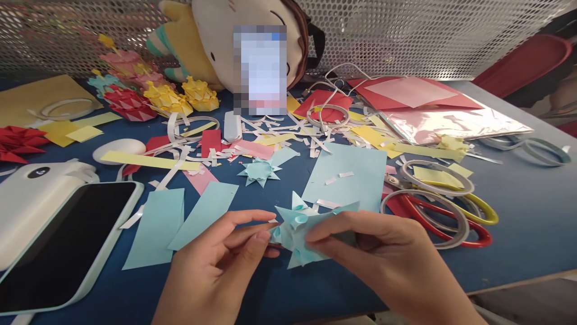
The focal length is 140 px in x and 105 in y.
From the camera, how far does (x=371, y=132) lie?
0.947ft

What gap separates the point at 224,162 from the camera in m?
0.233

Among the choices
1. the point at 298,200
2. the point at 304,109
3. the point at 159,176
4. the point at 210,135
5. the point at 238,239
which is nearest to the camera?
the point at 238,239

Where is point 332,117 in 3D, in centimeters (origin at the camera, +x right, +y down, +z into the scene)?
(9.9, -13.0, 30.7)

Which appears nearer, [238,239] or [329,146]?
[238,239]

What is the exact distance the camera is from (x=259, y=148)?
0.809 feet

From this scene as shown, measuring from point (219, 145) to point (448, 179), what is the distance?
15.41 inches

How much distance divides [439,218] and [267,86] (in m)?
0.395

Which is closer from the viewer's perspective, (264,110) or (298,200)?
(298,200)

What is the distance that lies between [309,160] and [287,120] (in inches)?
5.37

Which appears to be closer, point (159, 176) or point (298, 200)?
point (298, 200)

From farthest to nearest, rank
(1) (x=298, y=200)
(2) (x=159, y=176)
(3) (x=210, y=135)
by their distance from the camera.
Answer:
(3) (x=210, y=135) → (2) (x=159, y=176) → (1) (x=298, y=200)

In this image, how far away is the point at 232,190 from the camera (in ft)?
0.668

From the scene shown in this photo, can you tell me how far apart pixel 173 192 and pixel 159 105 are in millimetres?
211

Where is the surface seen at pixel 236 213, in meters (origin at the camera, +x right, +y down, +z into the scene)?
(-0.042, 0.055, 0.117)

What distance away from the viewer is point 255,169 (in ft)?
0.707

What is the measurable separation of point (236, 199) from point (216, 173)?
0.064 metres

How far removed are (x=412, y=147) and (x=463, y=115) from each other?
7.97 inches

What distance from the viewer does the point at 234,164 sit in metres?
0.231

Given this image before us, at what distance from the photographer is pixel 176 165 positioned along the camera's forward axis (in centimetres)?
21.6

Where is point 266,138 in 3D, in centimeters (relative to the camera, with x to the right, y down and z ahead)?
(-3.9, -6.2, 26.6)

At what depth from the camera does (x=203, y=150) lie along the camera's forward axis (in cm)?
24.2

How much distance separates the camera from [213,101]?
0.967 ft
